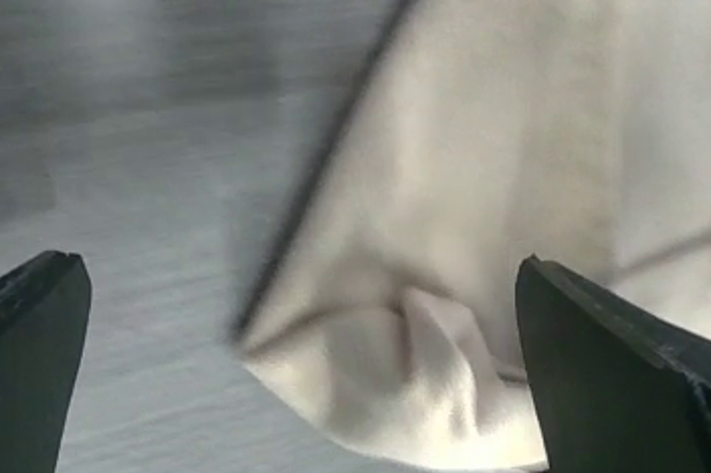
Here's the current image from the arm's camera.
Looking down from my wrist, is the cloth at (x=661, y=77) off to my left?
no

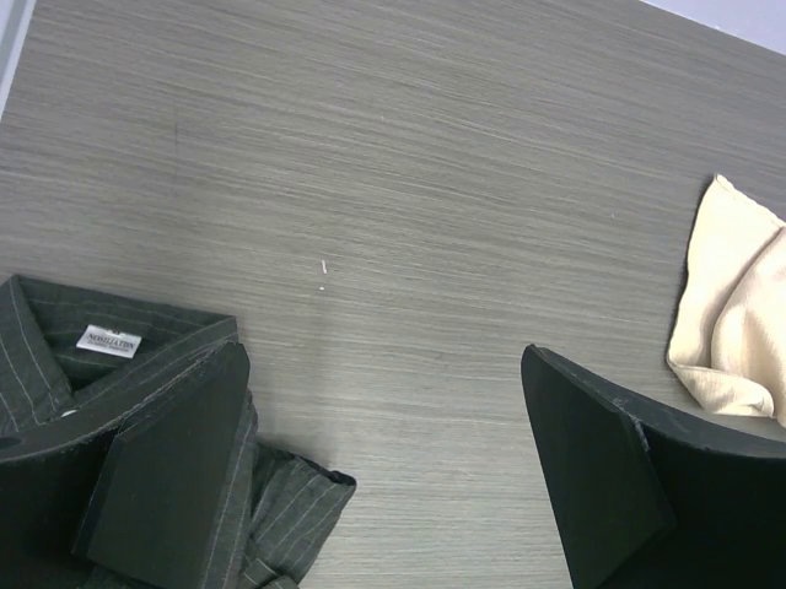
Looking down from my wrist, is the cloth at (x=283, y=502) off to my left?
yes

